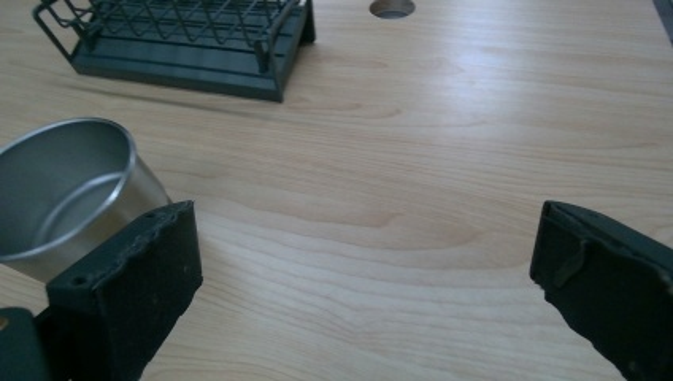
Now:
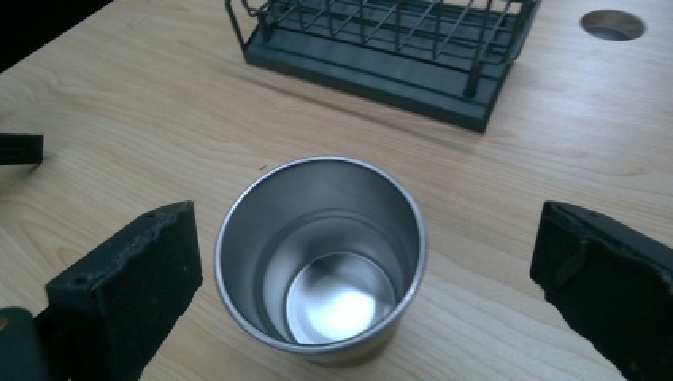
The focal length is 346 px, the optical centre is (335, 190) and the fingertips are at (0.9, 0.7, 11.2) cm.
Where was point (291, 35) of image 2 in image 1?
[114, 42]
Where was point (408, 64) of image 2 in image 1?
[216, 53]
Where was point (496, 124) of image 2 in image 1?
[292, 93]
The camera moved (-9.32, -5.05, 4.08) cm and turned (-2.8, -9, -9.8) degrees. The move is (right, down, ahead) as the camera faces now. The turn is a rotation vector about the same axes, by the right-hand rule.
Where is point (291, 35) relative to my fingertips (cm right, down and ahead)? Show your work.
In image 1: (114, 42)
Lens distortion: small
Without the rotation = (114, 42) rotated by (2.8, 9, 9.8) degrees = (207, 4)
Disparity in x = 207 − 291 = -84 px
Pixels from centre = 207 − 335 = -128 px
Depth = (focal length × move right − pixels from centre × move ahead) / disparity = (346 × (-9.32) − (-128) × 4.08) / (-84) = (-3224.72 − (-522.24)) / (-84) = -2702.48 / (-84) = 32.2 cm
Right of the camera = (x − centre x) × depth / focal length = (291 − 335) × 32.2 / 346 = -4.1 cm
Down from the camera = (y − centre y) × depth / focal length = (35 − 190) × 32.2 / 346 = -14.4 cm
From the fingertips = (right, down, depth) − fingertips = (-4.1, -14.4, 32.2) − (0.9, 0.7, 11.2) = (-5.0, -15.1, 21.0) cm
Between the fingers? no
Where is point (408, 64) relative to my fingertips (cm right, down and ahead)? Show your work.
In image 1: (216, 53)
Lens distortion: small
Without the rotation = (216, 53) rotated by (2.8, 9, 9.8) degrees = (298, 25)
Disparity in x = 298 − 408 = -110 px
Pixels from centre = 298 − 335 = -37 px
Depth = (focal length × move right − pixels from centre × move ahead) / disparity = (346 × (-9.32) − (-37) × 4.08) / (-110) = (-3224.72 − (-150.96)) / (-110) = -3073.76 / (-110) = 27.9 cm
Right of the camera = (x − centre x) × depth / focal length = (408 − 335) × 27.9 / 346 = 5.9 cm
Down from the camera = (y − centre y) × depth / focal length = (64 − 190) × 27.9 / 346 = -10.2 cm
From the fingertips = (right, down, depth) − fingertips = (5.9, -10.2, 27.9) − (0.9, 0.7, 11.2) = (5.0, -10.9, 16.7) cm
Between the fingers? no
